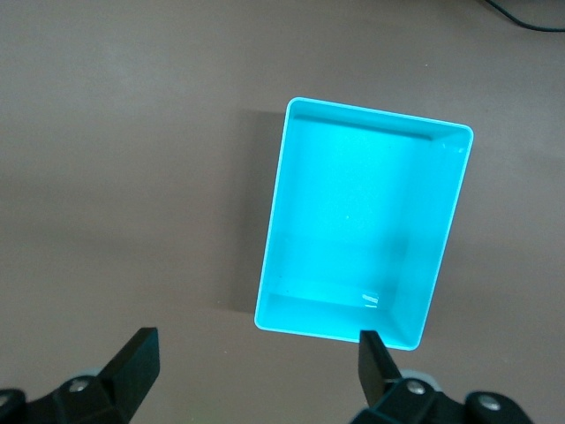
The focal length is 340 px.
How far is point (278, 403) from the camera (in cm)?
62.4
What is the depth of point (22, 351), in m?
0.606
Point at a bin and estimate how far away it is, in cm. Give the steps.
Location: (446, 203)
Opposite edges: (271, 211), (446, 241)
Apparent size = √((446 − 271)² + (241 − 211)²) = 178 px
True size ≈ 26.1 cm
Depth = focal length × true size ÷ apparent size = 340 × 26.1 ÷ 178 = 49.9 cm
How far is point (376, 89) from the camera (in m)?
0.521
